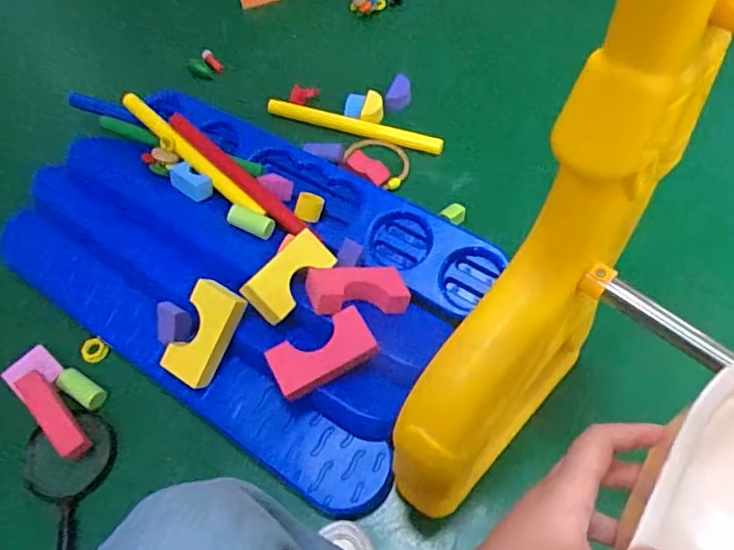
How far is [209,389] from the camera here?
35.89 inches

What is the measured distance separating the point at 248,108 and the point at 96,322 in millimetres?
514

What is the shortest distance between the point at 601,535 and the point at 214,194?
2.905 ft

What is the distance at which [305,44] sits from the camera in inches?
56.78

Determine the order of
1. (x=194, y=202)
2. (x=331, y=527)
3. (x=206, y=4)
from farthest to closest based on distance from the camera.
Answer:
1. (x=206, y=4)
2. (x=194, y=202)
3. (x=331, y=527)

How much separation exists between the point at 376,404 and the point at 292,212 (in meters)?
0.38

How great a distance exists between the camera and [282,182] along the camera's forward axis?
3.590 ft

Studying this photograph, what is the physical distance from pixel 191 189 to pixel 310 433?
0.47 metres

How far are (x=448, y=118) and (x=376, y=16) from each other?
1.291 feet

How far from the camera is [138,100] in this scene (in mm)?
1137

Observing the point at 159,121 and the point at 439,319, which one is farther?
the point at 159,121

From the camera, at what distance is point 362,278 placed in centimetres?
96.2

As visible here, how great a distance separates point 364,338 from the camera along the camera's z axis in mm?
860

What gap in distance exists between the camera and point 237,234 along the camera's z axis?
1.07 meters

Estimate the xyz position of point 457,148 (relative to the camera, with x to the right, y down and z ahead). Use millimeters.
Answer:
(175, -244, 1180)

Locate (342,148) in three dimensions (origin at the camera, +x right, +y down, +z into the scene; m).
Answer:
(-0.047, -0.240, 1.158)

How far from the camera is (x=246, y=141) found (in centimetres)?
111.2

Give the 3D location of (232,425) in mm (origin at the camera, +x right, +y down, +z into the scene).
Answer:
(-205, 229, 927)

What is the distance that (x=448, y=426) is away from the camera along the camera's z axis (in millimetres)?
583

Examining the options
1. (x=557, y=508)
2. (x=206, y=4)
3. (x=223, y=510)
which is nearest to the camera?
(x=557, y=508)

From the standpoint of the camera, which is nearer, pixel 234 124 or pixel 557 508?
pixel 557 508

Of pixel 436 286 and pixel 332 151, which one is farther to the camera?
pixel 332 151

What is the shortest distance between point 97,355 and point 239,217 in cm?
31.6
